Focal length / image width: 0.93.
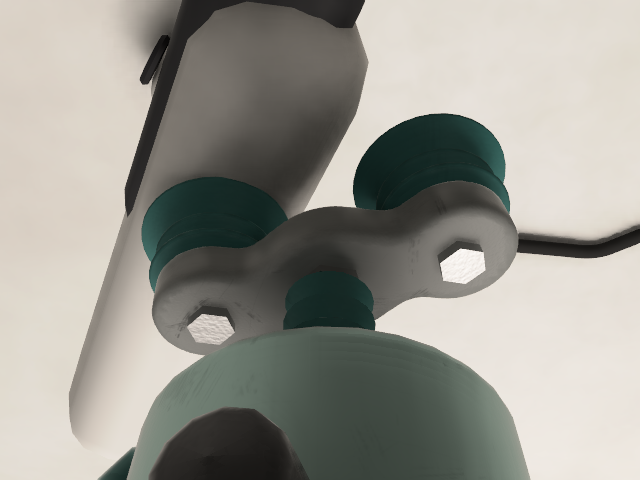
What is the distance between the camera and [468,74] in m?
0.435

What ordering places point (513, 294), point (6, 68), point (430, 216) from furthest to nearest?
point (513, 294) > point (6, 68) > point (430, 216)

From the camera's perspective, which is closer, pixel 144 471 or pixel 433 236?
pixel 144 471

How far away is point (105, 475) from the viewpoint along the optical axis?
0.290 feet

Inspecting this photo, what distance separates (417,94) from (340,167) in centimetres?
8.5

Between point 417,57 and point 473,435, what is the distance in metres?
0.399

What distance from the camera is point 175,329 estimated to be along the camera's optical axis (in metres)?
0.114

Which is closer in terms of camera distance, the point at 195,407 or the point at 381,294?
the point at 195,407

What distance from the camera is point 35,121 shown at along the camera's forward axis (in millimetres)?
469

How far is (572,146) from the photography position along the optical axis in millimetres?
469

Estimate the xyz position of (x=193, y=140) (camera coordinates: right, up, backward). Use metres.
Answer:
(-0.025, 0.020, -0.120)

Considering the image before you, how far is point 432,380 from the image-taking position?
0.216ft

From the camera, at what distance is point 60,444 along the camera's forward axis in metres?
0.748

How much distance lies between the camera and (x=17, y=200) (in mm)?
516

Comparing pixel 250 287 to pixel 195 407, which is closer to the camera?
pixel 195 407

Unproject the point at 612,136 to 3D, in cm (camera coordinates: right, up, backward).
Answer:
(22.7, 8.0, -46.3)

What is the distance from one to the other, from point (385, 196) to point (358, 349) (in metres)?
0.058

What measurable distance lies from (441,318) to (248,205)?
0.493 meters

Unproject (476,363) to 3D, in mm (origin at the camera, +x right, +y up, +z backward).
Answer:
(165, -131, -631)

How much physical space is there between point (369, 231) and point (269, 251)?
18 mm

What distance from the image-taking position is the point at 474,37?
0.418 meters

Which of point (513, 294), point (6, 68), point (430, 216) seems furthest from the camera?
point (513, 294)

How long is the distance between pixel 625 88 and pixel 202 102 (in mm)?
415
